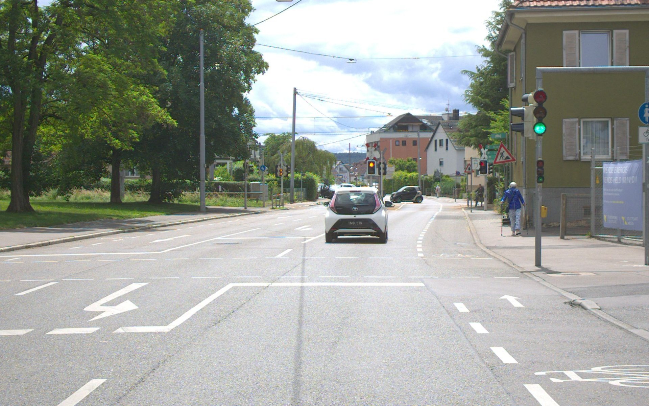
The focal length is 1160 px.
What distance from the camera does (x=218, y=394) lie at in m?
8.80

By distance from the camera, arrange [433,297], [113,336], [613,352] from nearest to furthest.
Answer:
1. [613,352]
2. [113,336]
3. [433,297]

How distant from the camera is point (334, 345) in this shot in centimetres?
1137

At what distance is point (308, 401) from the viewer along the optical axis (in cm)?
839

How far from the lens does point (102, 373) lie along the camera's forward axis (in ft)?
32.3

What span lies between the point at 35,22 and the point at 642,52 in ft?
76.2

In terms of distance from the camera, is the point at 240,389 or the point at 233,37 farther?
the point at 233,37

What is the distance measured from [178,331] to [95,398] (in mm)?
4061

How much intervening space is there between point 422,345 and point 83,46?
3674 cm

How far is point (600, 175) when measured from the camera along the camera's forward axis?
3621cm

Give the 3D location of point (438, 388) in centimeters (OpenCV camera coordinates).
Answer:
(90, 146, 896)

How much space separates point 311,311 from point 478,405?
643 centimetres

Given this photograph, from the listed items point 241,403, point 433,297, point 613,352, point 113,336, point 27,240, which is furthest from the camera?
point 27,240

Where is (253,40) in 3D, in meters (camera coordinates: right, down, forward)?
(-4.24, -9.72, 71.56)

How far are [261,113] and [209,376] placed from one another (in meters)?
65.2

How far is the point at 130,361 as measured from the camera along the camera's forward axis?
34.3ft

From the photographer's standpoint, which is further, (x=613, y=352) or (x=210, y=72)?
(x=210, y=72)

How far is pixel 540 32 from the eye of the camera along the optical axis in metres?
36.3

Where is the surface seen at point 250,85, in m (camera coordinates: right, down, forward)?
(-4.23, -6.65, 68.62)

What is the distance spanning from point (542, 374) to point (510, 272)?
12072 millimetres

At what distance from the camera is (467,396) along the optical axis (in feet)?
28.4

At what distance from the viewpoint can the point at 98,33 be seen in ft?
171

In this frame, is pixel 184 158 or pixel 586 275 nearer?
pixel 586 275
